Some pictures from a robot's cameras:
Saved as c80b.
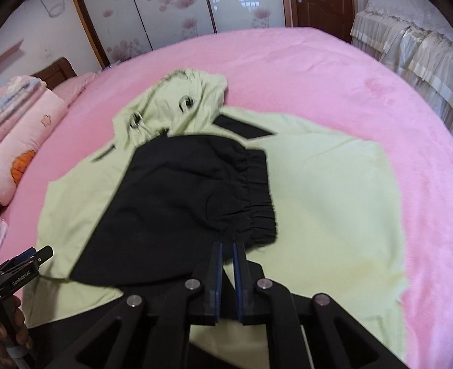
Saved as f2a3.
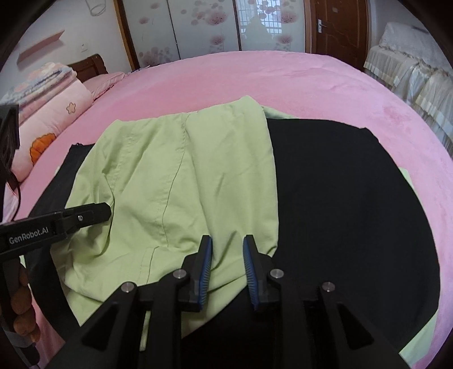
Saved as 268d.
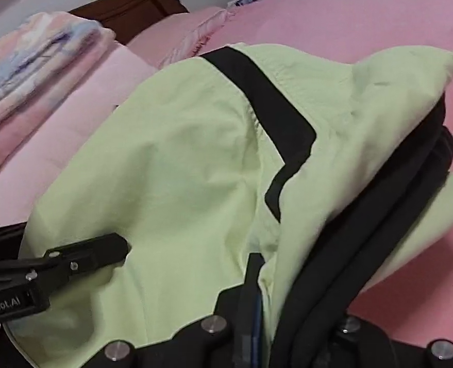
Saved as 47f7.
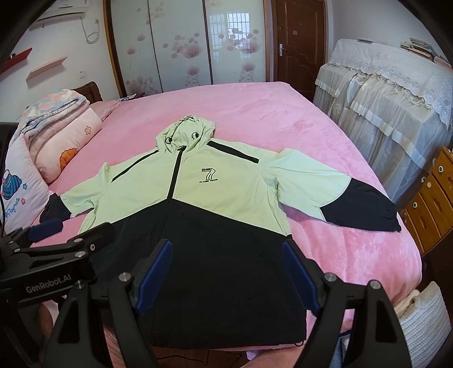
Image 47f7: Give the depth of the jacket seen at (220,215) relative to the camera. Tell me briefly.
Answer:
Roughly 37.2 cm from the viewpoint.
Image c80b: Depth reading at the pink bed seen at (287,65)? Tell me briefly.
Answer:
40.9 cm.
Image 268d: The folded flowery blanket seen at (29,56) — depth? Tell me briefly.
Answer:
55.8 cm, roughly.
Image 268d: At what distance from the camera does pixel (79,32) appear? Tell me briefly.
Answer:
It's about 61.3 cm away.
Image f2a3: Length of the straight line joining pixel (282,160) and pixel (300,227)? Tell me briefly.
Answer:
Best guess: 6.6 cm.
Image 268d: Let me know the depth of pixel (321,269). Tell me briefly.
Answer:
Approximately 9.0 cm.
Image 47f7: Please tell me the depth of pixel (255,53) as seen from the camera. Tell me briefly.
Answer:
I'd estimate 156.1 cm.
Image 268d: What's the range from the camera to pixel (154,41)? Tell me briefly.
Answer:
It's 110.2 cm away.
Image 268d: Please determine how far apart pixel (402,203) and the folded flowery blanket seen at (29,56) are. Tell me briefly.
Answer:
About 74.1 cm.
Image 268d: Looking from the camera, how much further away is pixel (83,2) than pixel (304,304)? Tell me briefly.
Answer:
Estimated 111.7 cm.
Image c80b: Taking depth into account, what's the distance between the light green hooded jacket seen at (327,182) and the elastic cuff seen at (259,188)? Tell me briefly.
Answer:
Just about 7.2 cm.
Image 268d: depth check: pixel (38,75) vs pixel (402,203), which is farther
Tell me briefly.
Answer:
Pixel (38,75).
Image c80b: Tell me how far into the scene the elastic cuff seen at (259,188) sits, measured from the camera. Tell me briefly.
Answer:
Somewhere near 18.8 cm.
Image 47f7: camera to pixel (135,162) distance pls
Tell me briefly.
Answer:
Its depth is about 54.8 cm.
